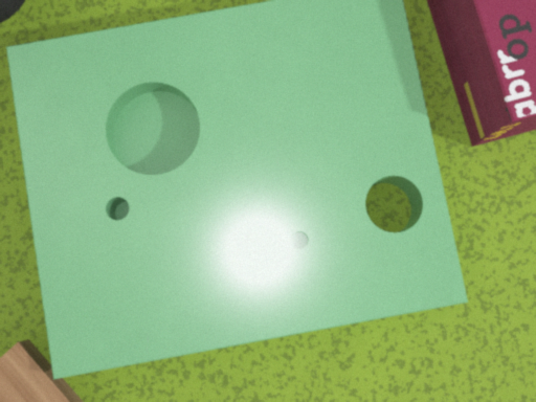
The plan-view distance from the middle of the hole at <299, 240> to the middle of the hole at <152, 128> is 3 in.
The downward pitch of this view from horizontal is 84°.
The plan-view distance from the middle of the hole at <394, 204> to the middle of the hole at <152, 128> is 4 in.
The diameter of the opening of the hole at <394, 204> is 1 in.
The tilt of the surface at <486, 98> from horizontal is 90°.
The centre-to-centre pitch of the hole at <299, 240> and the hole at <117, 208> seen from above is 3 in.
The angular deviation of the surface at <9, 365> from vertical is 90°.
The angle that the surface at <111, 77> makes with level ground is 0°.
